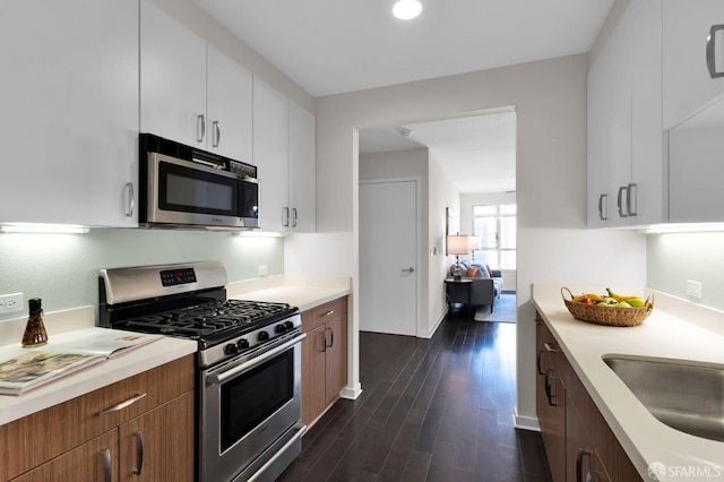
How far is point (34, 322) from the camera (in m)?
1.355
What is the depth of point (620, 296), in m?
1.904
